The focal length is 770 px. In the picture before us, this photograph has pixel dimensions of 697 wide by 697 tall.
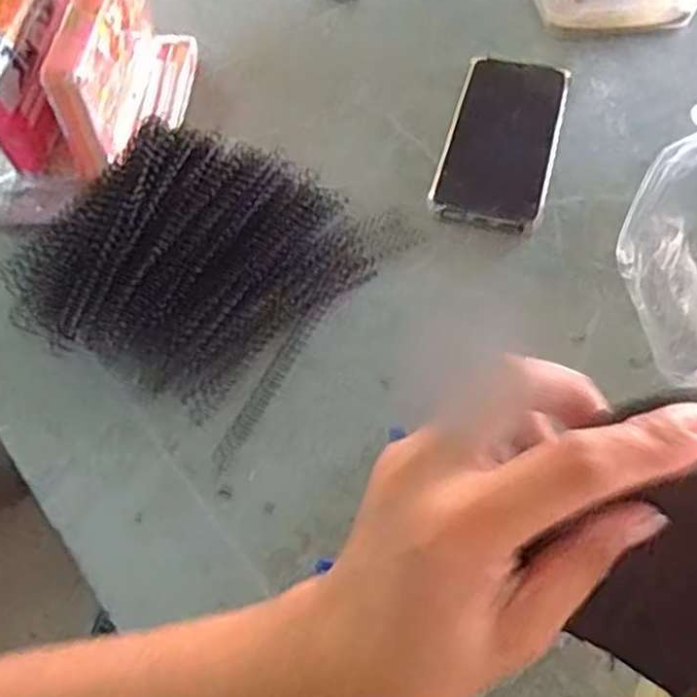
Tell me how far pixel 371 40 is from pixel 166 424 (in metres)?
0.394

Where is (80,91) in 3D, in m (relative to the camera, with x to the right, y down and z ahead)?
(-0.168, -0.163, 0.491)

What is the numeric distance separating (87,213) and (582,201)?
33.8cm

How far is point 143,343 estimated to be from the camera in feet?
1.567

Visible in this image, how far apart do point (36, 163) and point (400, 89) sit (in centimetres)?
28.2

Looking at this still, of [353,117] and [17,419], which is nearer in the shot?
[17,419]

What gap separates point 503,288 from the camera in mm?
495

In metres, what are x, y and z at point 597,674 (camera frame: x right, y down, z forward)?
(0.122, 0.158, 0.379)

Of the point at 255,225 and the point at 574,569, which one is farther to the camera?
the point at 255,225

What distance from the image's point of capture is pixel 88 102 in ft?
1.650

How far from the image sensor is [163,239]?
1.624 ft

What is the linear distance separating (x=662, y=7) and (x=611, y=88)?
0.102 m

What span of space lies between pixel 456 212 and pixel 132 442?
0.259 meters

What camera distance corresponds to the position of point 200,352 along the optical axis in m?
0.478

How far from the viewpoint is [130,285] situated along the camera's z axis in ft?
1.590

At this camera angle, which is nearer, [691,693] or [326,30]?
[691,693]

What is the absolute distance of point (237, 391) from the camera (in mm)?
471

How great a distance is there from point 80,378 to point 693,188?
1.387ft

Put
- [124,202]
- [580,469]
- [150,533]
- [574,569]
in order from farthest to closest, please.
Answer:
[124,202] > [150,533] > [574,569] > [580,469]

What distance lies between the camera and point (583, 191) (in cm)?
54.0

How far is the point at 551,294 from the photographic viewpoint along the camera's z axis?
19.34 inches

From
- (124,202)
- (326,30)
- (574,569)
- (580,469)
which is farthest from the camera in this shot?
(326,30)

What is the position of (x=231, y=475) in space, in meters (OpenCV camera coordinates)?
(-0.064, 0.070, 0.448)
